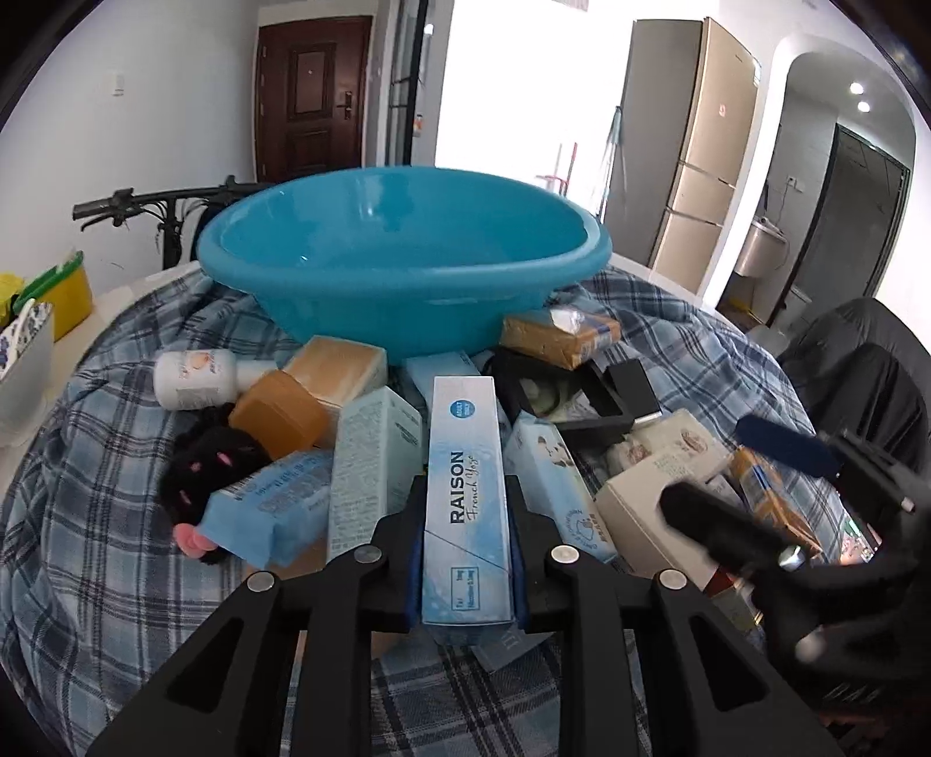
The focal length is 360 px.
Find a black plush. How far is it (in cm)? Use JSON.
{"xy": [204, 466], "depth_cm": 13.6}
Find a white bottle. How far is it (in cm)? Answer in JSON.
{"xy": [192, 378], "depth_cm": 17.7}
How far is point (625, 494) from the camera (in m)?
0.122
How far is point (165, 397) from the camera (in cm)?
17.0
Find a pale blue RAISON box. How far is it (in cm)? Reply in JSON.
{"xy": [464, 495], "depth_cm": 9.7}
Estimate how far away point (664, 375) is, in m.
0.269
